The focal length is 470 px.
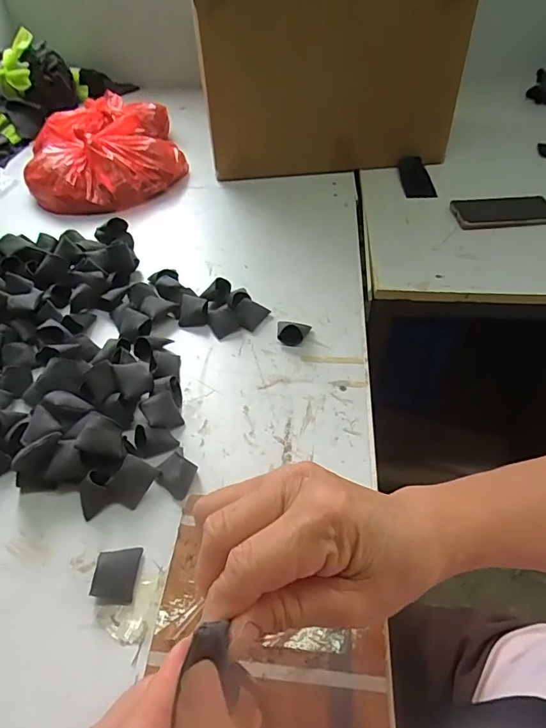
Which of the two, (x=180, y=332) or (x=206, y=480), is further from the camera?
(x=180, y=332)

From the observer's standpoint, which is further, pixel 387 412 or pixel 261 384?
pixel 387 412

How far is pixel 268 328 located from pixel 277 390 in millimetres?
105

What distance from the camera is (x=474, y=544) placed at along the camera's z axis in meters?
0.227

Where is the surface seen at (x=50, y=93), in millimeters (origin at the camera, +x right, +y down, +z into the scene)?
(-505, -615, 1065)

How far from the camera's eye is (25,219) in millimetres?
868

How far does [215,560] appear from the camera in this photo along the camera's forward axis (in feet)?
0.611

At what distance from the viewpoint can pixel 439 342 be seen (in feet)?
3.393

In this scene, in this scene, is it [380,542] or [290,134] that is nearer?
[380,542]

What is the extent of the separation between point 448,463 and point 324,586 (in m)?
1.066

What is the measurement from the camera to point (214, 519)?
19.1 centimetres

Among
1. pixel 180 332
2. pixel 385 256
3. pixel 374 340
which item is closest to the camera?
pixel 180 332

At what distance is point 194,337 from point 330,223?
35.2cm

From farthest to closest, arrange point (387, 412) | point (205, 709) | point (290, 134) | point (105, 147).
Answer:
point (290, 134)
point (387, 412)
point (105, 147)
point (205, 709)

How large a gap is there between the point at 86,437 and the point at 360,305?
15.64 inches

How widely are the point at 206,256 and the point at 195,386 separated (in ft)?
0.891

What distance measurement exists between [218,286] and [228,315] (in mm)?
67

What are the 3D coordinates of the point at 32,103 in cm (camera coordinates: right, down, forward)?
(-55.2, -59.9, 107.5)

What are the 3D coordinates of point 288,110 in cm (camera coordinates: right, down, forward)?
(4.1, -69.5, 128.4)

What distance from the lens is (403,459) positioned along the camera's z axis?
1172 millimetres

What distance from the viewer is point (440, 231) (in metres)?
0.766

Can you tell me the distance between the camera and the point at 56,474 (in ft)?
1.470

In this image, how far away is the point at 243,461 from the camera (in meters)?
0.488
